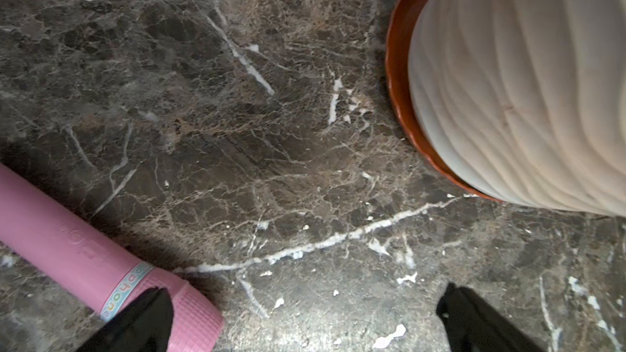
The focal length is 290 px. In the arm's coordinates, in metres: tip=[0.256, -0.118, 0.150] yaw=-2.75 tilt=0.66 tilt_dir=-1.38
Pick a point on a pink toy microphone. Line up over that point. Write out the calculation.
Pink toy microphone: at (59, 240)
Spot straight below the gripper: (280, 236)
Error right in the picture: about -0.141 m
Error up in the picture: about 0.005 m
Picture right, in the arm's axes = (cos(yaw), sin(yaw)) = (cos(-2.75), sin(-2.75)) = (-0.924, -0.382)
Picture up, in the arm's axes = (-sin(yaw), cos(yaw)) = (0.382, -0.924)
Move = error right * picture right + error up * picture up = -0.141 * (-0.924, -0.382) + 0.005 * (0.382, -0.924) = (0.132, 0.049) m
Target = tip + move = (0.256, -0.118) + (0.132, 0.049) = (0.388, -0.069) m
Distance to move = sqrt(0.132^2 + 0.049^2) = 0.141 m
Already lined up (within 0.02 m)? 0.141 >= 0.02, so no
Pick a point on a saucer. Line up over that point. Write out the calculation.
Saucer: at (397, 68)
Spot straight below the gripper: (280, 236)
Error right in the picture: about 0.096 m
Error up in the picture: about 0.129 m
Picture right, in the arm's axes = (cos(yaw), sin(yaw)) = (cos(-2.75), sin(-2.75)) = (-0.924, -0.382)
Picture up, in the arm's axes = (-sin(yaw), cos(yaw)) = (0.382, -0.924)
Move = error right * picture right + error up * picture up = 0.096 * (-0.924, -0.382) + 0.129 * (0.382, -0.924) = (-0.039, -0.156) m
Target = tip + move = (0.256, -0.118) + (-0.039, -0.156) = (0.217, -0.274) m
Distance to move = sqrt((-0.039)^2 + (-0.156)^2) = 0.161 m
Already lined up (within 0.02 m)? 0.161 >= 0.02, so no
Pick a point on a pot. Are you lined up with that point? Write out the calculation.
Pot: at (546, 89)
Spot straight below the gripper: (280, 236)
Error right in the picture: about 0.105 m
Error up in the picture: about 0.073 m
Picture right, in the arm's axes = (cos(yaw), sin(yaw)) = (cos(-2.75), sin(-2.75)) = (-0.924, -0.382)
Picture up, in the arm's axes = (-sin(yaw), cos(yaw)) = (0.382, -0.924)
Move = error right * picture right + error up * picture up = 0.105 * (-0.924, -0.382) + 0.073 * (0.382, -0.924) = (-0.069, -0.108) m
Target = tip + move = (0.256, -0.118) + (-0.069, -0.108) = (0.187, -0.226) m
Distance to move = sqrt((-0.069)^2 + (-0.108)^2) = 0.128 m
Lined up (within 0.02 m)? 0.128 >= 0.02, so no
